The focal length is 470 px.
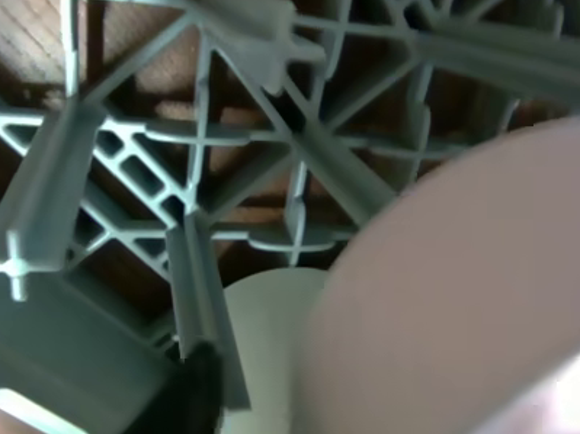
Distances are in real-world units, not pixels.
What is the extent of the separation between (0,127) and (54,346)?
0.222 ft

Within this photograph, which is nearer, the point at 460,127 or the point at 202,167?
the point at 202,167

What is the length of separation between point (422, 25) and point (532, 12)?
0.138 feet

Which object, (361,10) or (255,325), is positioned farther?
(255,325)

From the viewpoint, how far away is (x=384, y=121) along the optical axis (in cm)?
17.3

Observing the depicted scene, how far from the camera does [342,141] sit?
0.545 ft

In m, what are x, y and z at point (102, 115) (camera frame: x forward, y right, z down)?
(0.137, -0.056, -0.031)

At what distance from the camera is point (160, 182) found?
0.521ft

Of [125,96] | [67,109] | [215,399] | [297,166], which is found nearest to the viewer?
[215,399]

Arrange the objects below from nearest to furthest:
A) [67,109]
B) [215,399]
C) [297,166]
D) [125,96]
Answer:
[215,399], [67,109], [125,96], [297,166]

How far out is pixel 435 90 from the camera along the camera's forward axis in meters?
0.179

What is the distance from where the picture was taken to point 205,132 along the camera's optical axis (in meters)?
0.144

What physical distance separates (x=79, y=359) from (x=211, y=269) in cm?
5.3

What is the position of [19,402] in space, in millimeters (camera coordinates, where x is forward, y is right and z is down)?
(119, -70, 48)

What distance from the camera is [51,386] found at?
130 millimetres

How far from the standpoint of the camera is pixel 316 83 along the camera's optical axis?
152mm

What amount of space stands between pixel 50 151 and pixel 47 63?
5.3cm

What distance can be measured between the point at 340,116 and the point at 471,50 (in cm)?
4.5

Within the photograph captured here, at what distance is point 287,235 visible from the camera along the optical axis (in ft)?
0.577

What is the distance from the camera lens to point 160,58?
142 mm

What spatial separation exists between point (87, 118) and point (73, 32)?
0.025 m

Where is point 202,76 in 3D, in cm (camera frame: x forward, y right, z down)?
(14.1, -2.7, -4.3)

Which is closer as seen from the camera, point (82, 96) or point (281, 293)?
point (82, 96)
